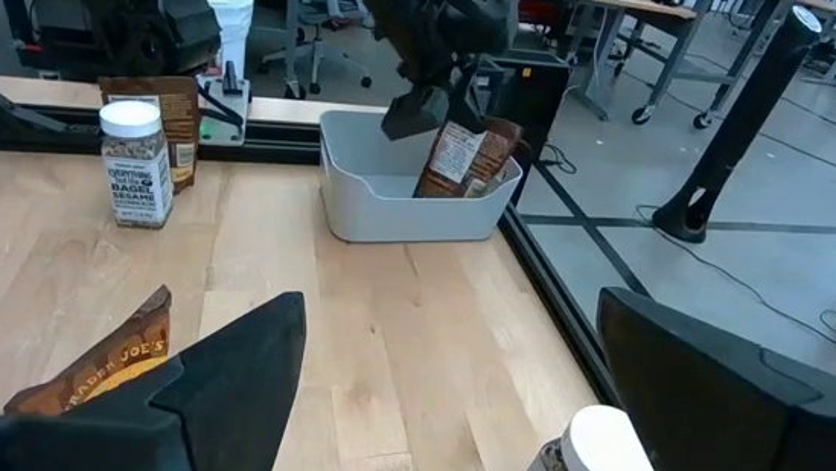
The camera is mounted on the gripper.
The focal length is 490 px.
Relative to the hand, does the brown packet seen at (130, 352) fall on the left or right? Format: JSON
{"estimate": "left"}
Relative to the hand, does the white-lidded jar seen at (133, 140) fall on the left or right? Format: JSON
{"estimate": "left"}
